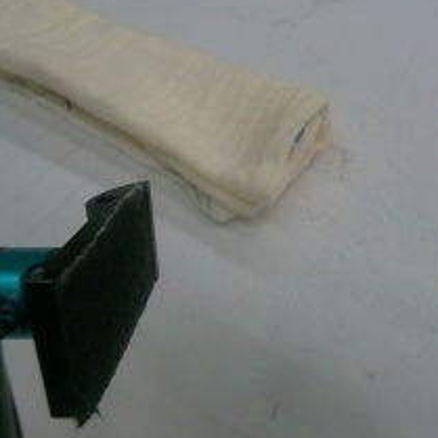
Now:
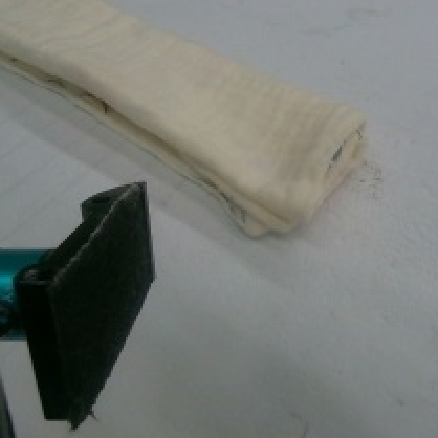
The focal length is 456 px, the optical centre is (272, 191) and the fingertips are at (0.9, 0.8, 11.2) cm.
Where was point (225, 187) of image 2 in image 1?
[190, 175]
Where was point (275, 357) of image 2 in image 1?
[244, 339]
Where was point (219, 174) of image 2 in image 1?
[182, 163]
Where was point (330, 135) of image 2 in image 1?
[292, 117]
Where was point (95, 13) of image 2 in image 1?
[55, 11]
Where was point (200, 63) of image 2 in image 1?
[162, 56]
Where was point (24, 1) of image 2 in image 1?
out of view
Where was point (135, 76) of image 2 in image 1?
[95, 70]
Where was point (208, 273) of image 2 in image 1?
[175, 261]
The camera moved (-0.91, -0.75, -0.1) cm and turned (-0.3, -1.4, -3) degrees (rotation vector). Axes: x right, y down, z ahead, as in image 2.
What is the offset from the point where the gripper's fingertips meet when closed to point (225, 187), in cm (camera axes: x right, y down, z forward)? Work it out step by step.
In image 1: (190, 175)
Lens distortion: small
With the camera's turn undone = (190, 175) rotated by (0.3, 1.4, 3) degrees = (202, 169)
Shift in x = 202 - 225 = -23 px
Pixels from centre = 202 - 272 = -70 px
Depth = (focal length * move right - pixels from centre * move ahead) / shift = (456 * (-0.91) - (-70) * (-0.1)) / (-23) = (-414.96 - 7) / (-23) = -421.96 / (-23) = 18.3 cm
Right of the camera = (x - centre x) * depth / focal length = (225 - 272) * 18.3 / 456 = -1.9 cm
Down from the camera = (y - centre y) * depth / focal length = (187 - 191) * 18.3 / 456 = -0.2 cm
From the fingertips = (right, down, depth) - fingertips = (-1.9, -0.2, 18.3) - (0.9, 0.8, 11.2) = (-2.8, -1.0, 7.1) cm
If I closed now, would that point be between the fingertips? no
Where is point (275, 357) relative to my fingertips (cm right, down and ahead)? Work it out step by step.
In image 1: (244, 339)
Lens distortion: small
With the camera's turn undone = (244, 339) rotated by (0.3, 1.4, 3) degrees = (248, 335)
Shift in x = 248 - 275 = -27 px
Pixels from centre = 248 - 272 = -24 px
Depth = (focal length * move right - pixels from centre * move ahead) / shift = (456 * (-0.91) - (-24) * (-0.1)) / (-27) = (-414.96 - 2.4) / (-27) = -417.36 / (-27) = 15.5 cm
Right of the camera = (x - centre x) * depth / focal length = (275 - 272) * 15.5 / 456 = 0.1 cm
Down from the camera = (y - centre y) * depth / focal length = (357 - 191) * 15.5 / 456 = 5.6 cm
From the fingertips = (right, down, depth) - fingertips = (0.1, 5.6, 15.5) - (0.9, 0.8, 11.2) = (-0.8, 4.8, 4.3) cm
If I closed now, would that point be between the fingertips? no
